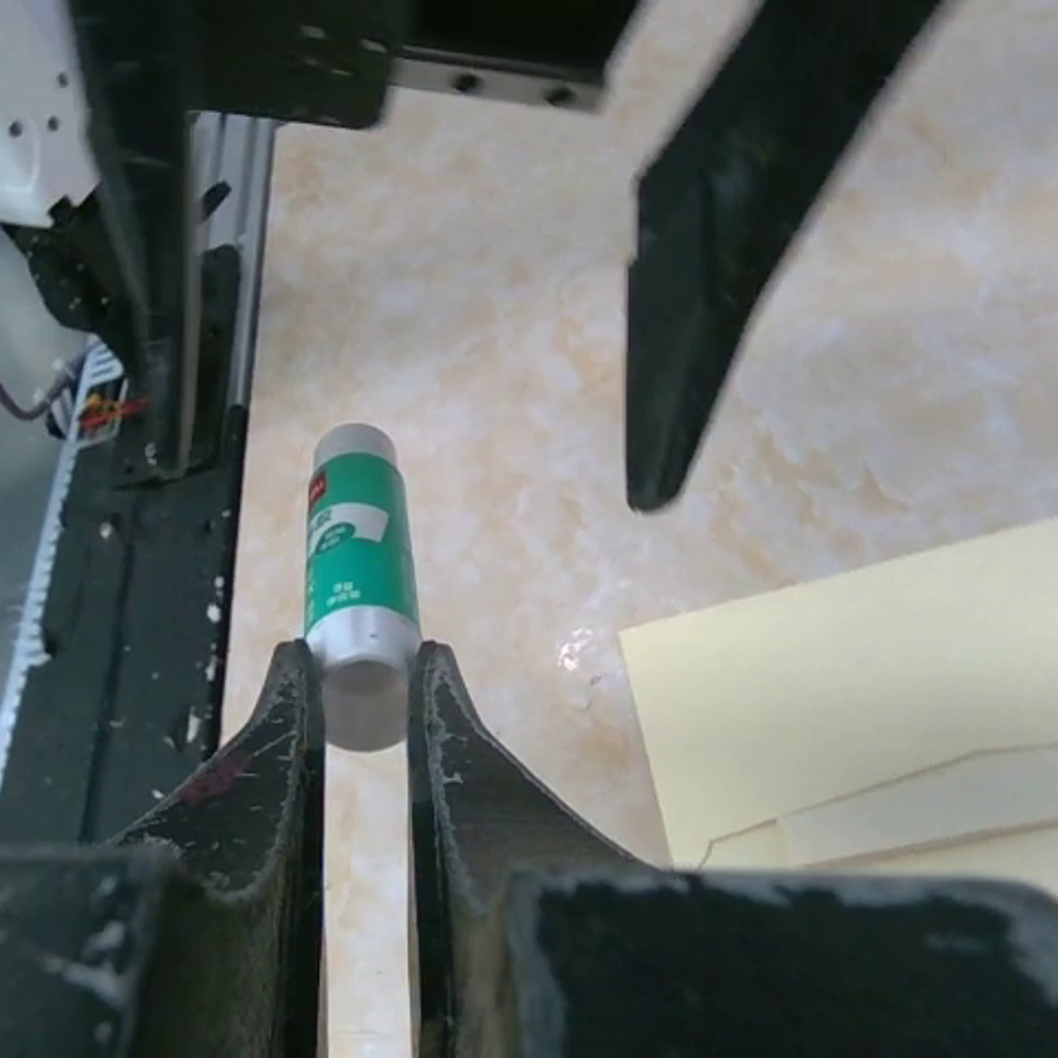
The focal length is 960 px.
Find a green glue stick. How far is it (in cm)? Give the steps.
Location: (358, 554)
Endpoints: (305, 593), (415, 582)
Apparent size = sqrt((415 - 305)^2 + (593 - 582)^2) = 111 px
Physical size ≈ 1.8 cm
Distance from the camera = focal length * physical size / apparent size = 960 * 1.8 / 111 = 15.6 cm
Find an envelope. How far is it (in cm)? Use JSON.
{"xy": [992, 664], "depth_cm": 34.2}
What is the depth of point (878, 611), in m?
0.367
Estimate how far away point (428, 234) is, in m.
0.601
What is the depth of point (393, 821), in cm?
39.5
